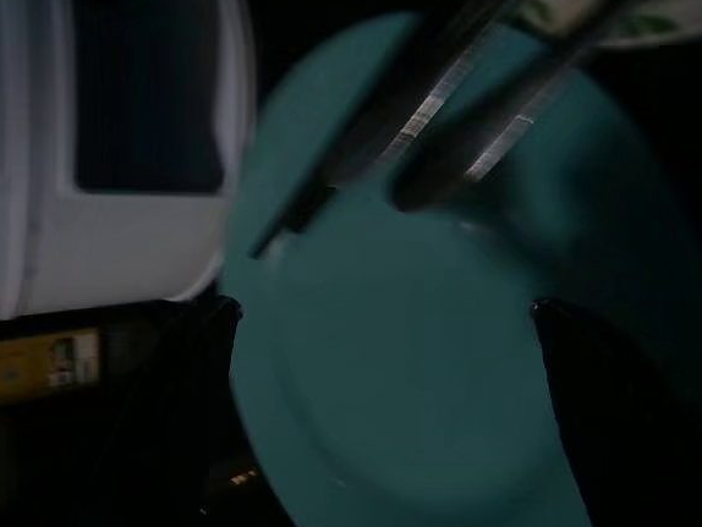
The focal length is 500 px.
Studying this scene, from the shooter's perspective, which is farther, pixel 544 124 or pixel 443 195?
pixel 443 195

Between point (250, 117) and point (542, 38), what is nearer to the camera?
point (542, 38)

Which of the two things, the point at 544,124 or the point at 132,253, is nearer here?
the point at 544,124

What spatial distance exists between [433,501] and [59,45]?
0.740 ft

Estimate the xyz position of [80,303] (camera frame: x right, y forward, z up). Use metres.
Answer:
(-0.153, 0.274, -0.022)

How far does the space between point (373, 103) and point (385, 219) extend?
44 mm

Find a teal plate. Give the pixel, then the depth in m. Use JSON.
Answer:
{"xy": [420, 358], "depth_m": 0.182}

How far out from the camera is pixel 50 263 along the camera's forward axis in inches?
9.12

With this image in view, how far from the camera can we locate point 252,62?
0.249 meters

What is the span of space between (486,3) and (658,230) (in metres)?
0.078

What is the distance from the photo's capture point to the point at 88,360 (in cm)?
60.8

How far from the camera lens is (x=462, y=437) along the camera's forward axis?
0.167 meters

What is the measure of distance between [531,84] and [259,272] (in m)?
0.163

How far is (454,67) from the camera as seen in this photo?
146 mm

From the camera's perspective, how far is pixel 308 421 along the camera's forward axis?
228mm

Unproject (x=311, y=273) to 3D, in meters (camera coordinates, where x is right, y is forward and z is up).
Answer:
(-0.019, 0.229, -0.004)

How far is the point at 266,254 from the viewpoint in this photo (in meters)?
0.249

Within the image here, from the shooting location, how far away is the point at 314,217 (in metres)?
0.224
